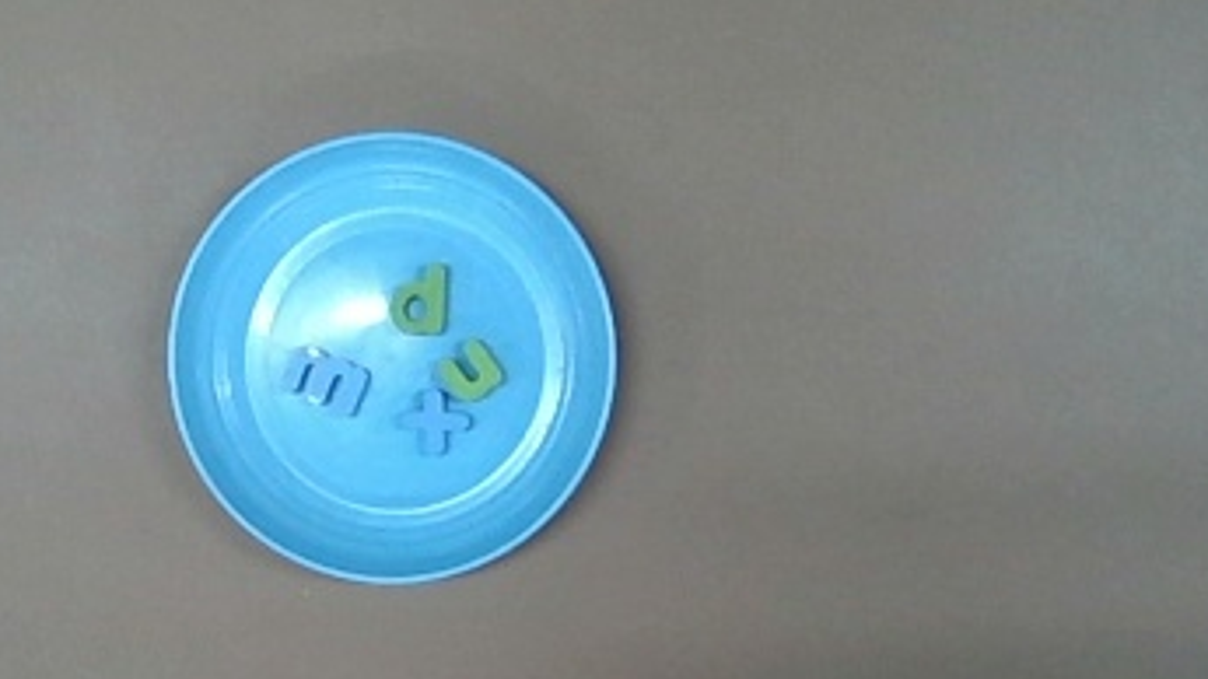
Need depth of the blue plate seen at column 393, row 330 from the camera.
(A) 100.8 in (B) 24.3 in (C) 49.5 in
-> B
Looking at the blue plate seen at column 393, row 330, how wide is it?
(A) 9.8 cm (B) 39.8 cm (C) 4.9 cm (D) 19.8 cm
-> D
